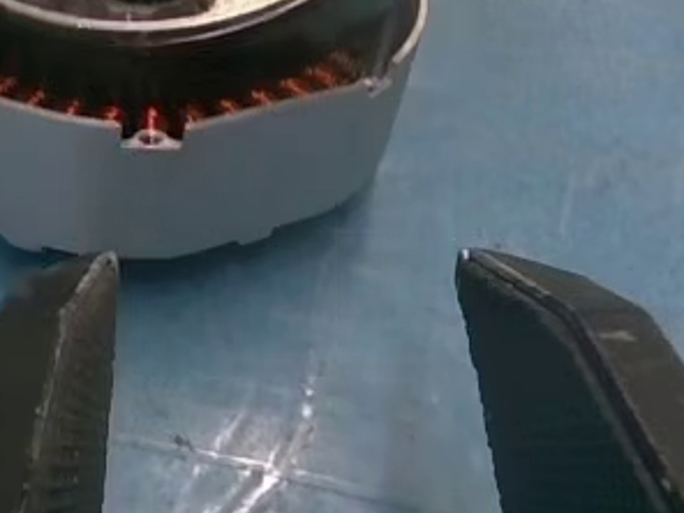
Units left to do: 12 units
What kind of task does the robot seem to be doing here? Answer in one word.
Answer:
Assembly
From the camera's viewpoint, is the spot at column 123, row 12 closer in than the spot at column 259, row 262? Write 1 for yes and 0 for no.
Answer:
1
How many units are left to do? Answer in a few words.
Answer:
12 units
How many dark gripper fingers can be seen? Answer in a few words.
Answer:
Two fingers
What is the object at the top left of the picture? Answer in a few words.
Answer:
A motor part with copper windings
